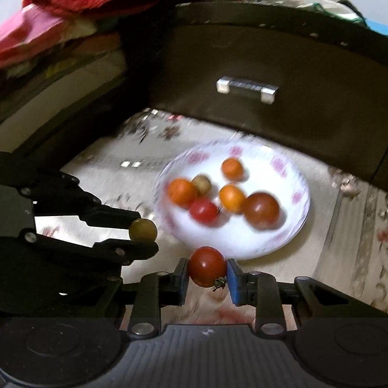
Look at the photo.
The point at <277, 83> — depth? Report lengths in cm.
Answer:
The point at <277, 83> sits about 27 centimetres away.
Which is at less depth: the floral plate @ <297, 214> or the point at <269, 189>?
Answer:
The floral plate @ <297, 214>, it seems.
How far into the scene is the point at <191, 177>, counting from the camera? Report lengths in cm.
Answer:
The point at <191, 177> sits about 29 centimetres away.
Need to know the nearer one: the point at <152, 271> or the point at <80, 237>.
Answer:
The point at <152, 271> is nearer.
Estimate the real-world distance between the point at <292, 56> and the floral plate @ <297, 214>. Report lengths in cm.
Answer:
Approximately 21 centimetres.
